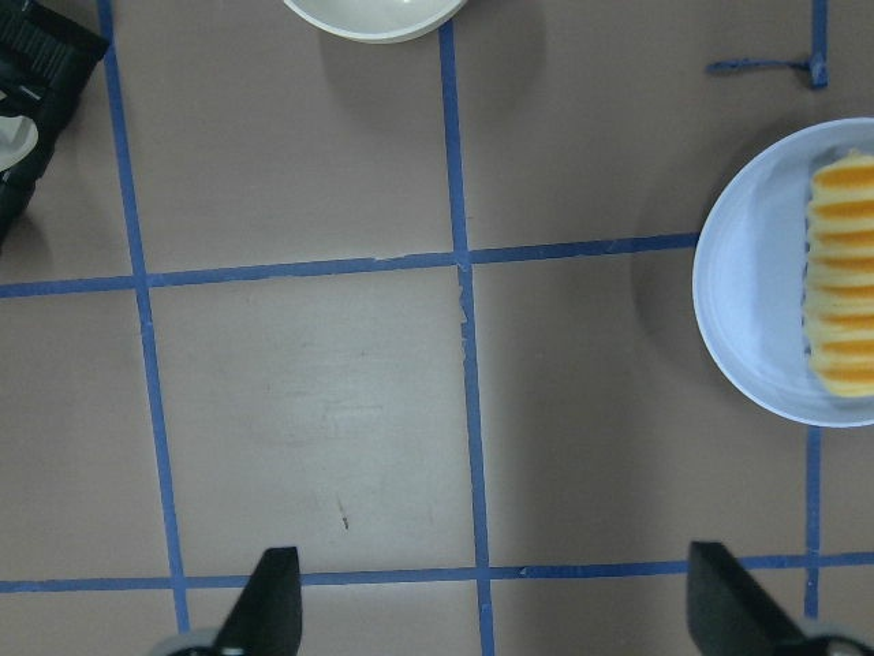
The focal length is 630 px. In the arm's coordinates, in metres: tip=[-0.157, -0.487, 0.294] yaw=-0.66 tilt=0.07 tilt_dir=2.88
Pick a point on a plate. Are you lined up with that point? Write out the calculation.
Plate: at (751, 293)
Spot straight below the gripper: (483, 354)
Gap right in the picture: about 0.186 m
Gap up in the picture: about 0.044 m
Picture right, in the arm's axes = (cos(yaw), sin(yaw)) = (cos(-0.66), sin(-0.66)) = (0.790, -0.613)
Picture up, in the arm's axes = (-sin(yaw), cos(yaw)) = (0.613, 0.790)
Move = gap right * picture right + gap up * picture up = 0.186 * (0.790, -0.613) + 0.044 * (0.613, 0.790) = (0.174, -0.079) m
Goal = tip + move = (-0.157, -0.487) + (0.174, -0.079) = (0.017, -0.566) m
Length of the move = sqrt(0.174^2 + (-0.079)^2) = 0.191 m
Lined up (within 0.02 m)? 0.191 >= 0.02, so no
